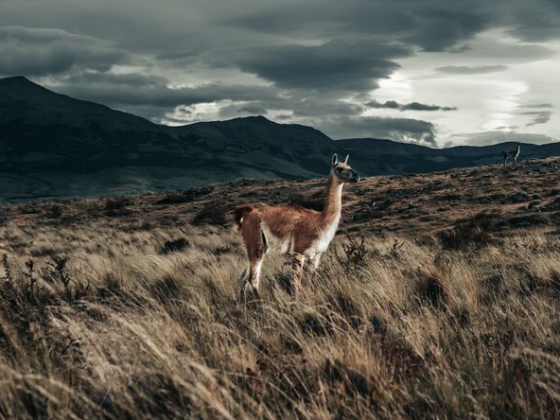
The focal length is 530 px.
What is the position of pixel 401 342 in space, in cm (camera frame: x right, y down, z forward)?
(103, 113, 440)

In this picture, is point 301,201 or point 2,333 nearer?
point 2,333

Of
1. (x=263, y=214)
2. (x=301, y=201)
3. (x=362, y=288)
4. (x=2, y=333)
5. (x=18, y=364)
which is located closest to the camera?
(x=18, y=364)

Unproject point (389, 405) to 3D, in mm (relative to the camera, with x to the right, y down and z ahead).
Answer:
(652, 1165, 3093)

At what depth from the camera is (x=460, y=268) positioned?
757cm

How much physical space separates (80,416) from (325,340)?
6.51 ft

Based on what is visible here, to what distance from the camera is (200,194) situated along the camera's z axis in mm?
49231

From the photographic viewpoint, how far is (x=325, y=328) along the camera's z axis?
16.6ft

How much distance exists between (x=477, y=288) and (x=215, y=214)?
28.3 m

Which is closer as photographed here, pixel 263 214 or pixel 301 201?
pixel 263 214

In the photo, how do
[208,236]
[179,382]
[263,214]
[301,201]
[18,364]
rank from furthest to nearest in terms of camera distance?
[301,201], [208,236], [263,214], [18,364], [179,382]

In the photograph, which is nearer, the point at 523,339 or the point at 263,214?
the point at 523,339

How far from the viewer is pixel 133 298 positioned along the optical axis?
7.30 m

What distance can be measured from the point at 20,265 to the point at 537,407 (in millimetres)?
12584

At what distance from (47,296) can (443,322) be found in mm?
5117

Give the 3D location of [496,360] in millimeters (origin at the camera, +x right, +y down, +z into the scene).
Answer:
(1551, 1084, 3642)

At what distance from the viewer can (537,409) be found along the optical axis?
2884 millimetres

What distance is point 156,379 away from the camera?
366 centimetres

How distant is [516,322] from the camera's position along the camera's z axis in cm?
465

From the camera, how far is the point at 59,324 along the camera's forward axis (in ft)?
15.8

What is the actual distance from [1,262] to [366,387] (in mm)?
14578

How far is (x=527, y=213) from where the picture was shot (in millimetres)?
24848

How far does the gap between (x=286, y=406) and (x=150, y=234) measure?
77.2 feet
